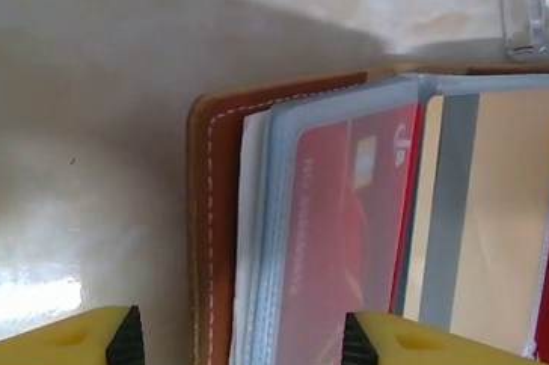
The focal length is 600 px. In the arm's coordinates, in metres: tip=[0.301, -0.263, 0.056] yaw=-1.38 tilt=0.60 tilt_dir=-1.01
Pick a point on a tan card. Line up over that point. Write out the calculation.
Tan card: pixel (506, 208)
Spot straight below the gripper: (196, 293)
Gap right in the image ≈ 0.107 m
Gap up in the image ≈ -0.011 m, after correcting for the viewing angle (in raw pixels, the point is above the landing spot)
Image right, in the arm's axes = (cos(yaw), sin(yaw)) = (cos(-1.38), sin(-1.38)) = (0.190, -0.982)
Image up, in the arm's axes = (-sin(yaw), cos(yaw)) = (0.982, 0.190)
Move = gap right × image right + gap up × image up = 0.107 × (0.190, -0.982) + (-0.011) × (0.982, 0.190) = (0.010, -0.107) m
Goal = tip + move = (0.301, -0.263) + (0.010, -0.107) = (0.311, -0.370) m
Length of the move = √(0.010² + (-0.107)²) = 0.107 m
Lined up before moving (within 0.02 m)? 0.107 ≥ 0.02, so no
